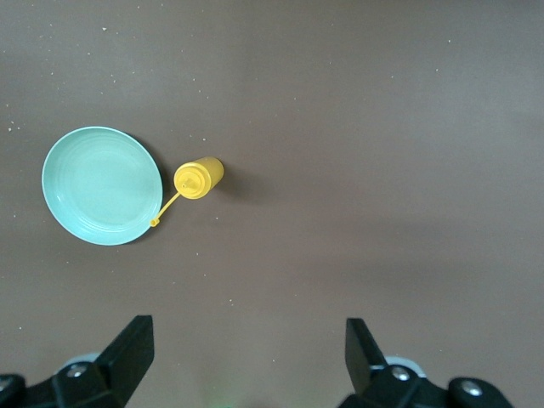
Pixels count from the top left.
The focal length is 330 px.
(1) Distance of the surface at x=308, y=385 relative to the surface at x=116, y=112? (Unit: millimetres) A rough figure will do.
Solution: Estimated: 617 mm.
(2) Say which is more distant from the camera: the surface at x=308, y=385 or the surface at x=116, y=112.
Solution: Probably the surface at x=308, y=385.
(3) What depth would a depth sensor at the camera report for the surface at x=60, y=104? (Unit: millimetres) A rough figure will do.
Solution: The depth is 535 mm.
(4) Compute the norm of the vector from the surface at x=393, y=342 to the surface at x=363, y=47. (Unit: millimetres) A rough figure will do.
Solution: Somewhere around 534 mm.
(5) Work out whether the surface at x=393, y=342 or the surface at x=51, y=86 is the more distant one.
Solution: The surface at x=393, y=342 is deeper.
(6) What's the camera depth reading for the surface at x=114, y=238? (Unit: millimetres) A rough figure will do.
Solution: 564 mm, roughly.
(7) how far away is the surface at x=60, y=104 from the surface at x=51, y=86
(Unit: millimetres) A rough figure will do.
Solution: Around 30 mm.
